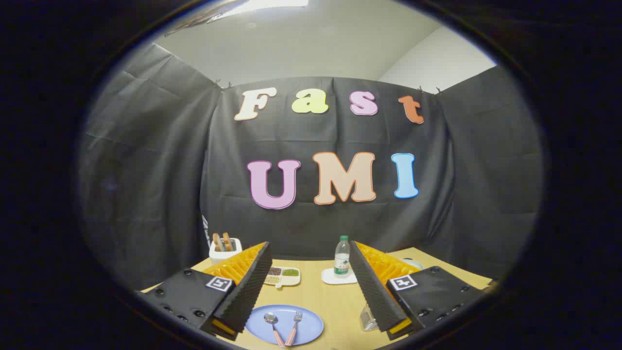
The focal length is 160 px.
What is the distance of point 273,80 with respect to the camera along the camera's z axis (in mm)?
924

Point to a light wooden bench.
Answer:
(335,301)

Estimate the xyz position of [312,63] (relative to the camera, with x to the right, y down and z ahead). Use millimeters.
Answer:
(-30, -1866, 1602)

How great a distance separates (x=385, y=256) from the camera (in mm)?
101

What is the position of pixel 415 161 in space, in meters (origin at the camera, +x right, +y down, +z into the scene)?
(0.608, -0.139, 0.818)

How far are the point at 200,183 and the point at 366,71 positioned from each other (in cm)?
265.6

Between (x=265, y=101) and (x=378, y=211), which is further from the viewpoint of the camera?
(x=265, y=101)

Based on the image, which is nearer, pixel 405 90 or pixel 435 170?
pixel 435 170

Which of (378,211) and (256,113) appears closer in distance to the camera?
(378,211)

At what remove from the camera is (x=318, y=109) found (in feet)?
2.911

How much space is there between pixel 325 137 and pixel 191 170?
87.1 cm

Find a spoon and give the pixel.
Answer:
(272, 321)

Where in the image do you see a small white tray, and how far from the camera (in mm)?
(331,277), 545 mm

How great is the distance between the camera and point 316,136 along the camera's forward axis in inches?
33.97

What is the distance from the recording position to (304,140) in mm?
864

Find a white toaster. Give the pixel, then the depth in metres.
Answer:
(225,249), 0.488 metres

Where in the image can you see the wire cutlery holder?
(368,319)

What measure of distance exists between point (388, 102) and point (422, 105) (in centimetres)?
30.1

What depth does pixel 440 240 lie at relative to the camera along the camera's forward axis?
0.704m

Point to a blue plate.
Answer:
(311,326)

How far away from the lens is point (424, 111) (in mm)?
838

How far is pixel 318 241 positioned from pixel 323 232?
64mm

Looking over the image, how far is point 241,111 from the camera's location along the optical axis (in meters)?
0.910
